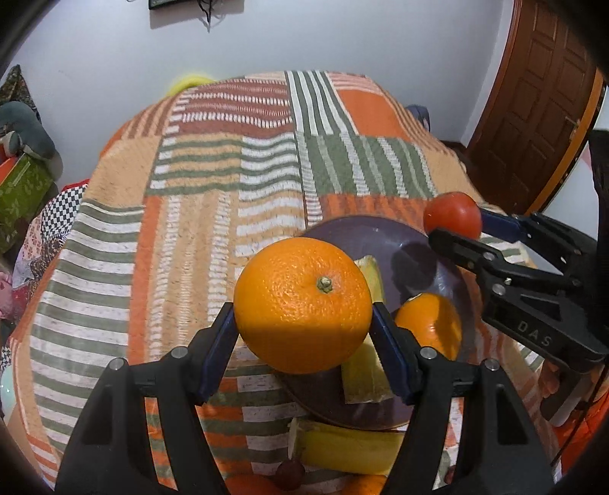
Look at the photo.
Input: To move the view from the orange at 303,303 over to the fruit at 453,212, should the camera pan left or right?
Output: right
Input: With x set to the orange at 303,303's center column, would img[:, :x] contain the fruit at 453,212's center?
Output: no
